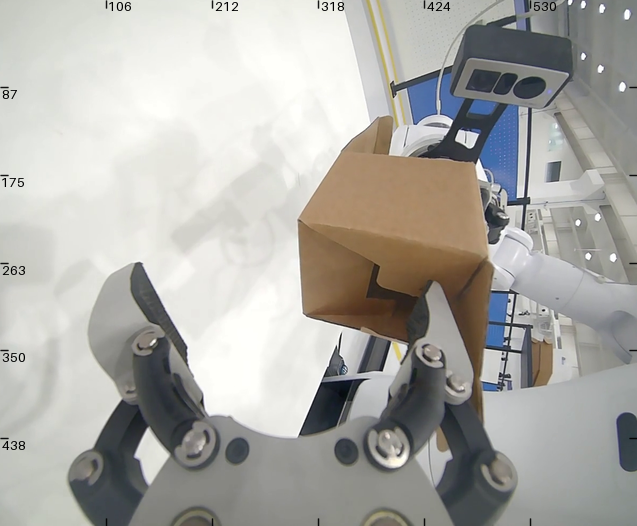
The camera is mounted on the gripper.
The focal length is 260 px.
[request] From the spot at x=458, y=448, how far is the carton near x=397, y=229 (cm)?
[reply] The distance separating the spot at x=458, y=448 and the carton near x=397, y=229 is roughly 8.1 centimetres.
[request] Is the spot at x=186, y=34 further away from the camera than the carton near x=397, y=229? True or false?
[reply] True
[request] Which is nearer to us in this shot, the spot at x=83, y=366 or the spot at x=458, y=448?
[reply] Between the spot at x=83, y=366 and the spot at x=458, y=448, the one that comes first in depth is the spot at x=458, y=448.
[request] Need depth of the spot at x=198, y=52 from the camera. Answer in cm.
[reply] The range from the camera to the spot at x=198, y=52 is 22.8 centimetres.
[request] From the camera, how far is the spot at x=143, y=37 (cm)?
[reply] The depth of the spot at x=143, y=37 is 18.4 centimetres.
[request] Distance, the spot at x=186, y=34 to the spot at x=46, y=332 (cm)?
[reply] From the spot at x=186, y=34 to the spot at x=46, y=332 it is 26.8 centimetres.
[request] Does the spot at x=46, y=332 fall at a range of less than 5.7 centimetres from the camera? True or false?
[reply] False
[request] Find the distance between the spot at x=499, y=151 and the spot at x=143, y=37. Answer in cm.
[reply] The segment joining the spot at x=499, y=151 and the spot at x=143, y=37 has a length of 324.4 centimetres.
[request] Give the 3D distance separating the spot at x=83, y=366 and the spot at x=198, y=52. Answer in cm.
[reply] The 3D distance between the spot at x=83, y=366 and the spot at x=198, y=52 comes to 28.3 centimetres.
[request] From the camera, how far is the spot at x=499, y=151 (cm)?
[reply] Along the camera's viewing axis, the spot at x=499, y=151 is 262.4 centimetres out.
